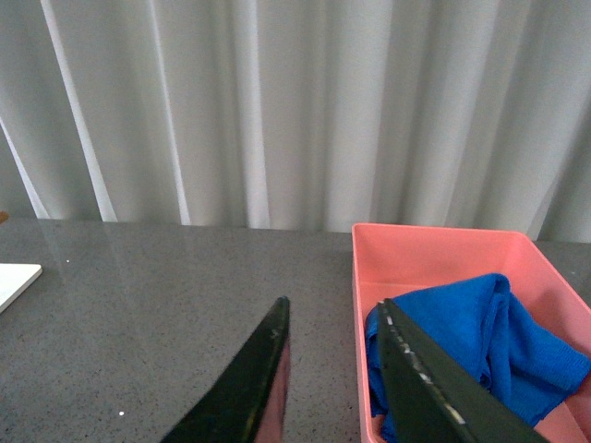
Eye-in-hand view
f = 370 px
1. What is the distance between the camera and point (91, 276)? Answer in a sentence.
Relative to the camera, point (91, 276) sits at a depth of 0.592 m.
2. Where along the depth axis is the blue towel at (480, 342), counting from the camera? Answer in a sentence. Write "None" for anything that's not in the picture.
The distance from the camera to the blue towel at (480, 342) is 0.374 m.
